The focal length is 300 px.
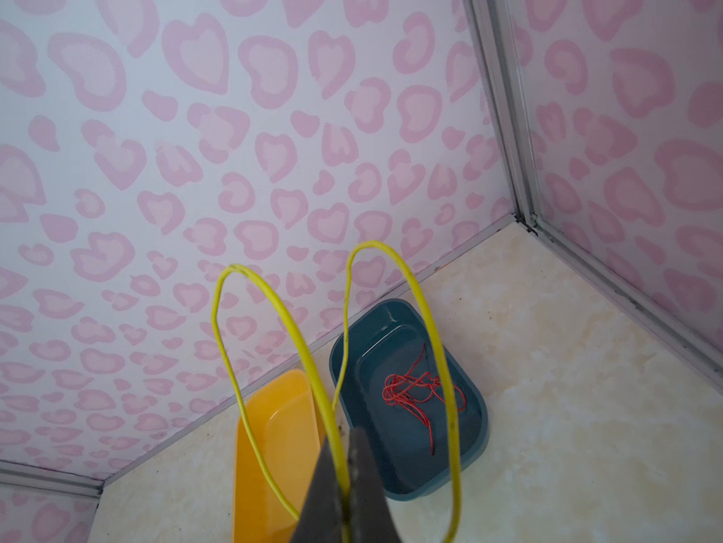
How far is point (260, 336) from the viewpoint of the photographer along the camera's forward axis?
61.2 cm

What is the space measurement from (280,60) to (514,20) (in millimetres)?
280

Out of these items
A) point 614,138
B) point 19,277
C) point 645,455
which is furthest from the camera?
point 19,277

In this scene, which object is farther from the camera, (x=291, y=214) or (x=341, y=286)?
(x=341, y=286)

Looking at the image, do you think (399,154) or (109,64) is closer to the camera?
(109,64)

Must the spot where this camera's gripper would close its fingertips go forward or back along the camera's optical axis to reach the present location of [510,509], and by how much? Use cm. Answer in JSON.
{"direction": "forward", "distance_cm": 24.9}

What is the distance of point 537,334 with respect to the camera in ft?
1.407

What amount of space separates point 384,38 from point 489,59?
136 mm

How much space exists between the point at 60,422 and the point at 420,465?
0.747m

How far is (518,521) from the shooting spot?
1.097 ft

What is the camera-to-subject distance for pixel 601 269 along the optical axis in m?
0.485

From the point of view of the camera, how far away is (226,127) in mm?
385

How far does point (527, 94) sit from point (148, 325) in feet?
2.276

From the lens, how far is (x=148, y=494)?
62.7 centimetres

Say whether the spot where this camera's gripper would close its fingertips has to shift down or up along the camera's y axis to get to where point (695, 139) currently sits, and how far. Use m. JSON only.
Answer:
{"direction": "up", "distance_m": 0.156}

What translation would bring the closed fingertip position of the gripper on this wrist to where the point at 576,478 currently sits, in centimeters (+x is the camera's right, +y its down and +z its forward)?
(23.2, 15.3, 23.9)

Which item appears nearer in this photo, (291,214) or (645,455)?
(645,455)

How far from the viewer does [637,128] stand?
0.316 metres

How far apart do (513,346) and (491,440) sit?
121mm

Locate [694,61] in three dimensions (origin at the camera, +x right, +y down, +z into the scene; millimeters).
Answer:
(248, -148, 245)

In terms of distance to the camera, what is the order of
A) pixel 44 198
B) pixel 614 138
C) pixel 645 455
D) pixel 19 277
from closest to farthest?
pixel 645 455 < pixel 614 138 < pixel 44 198 < pixel 19 277

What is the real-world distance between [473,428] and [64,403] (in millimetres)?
771

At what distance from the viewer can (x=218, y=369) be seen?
0.632m

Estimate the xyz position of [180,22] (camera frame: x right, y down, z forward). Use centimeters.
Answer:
(-19.7, -25.2, 31.8)

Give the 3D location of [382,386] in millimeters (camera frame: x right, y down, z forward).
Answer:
(31, 174, 492)

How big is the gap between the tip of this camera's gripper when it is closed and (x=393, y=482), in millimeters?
363

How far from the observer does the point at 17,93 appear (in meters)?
0.315
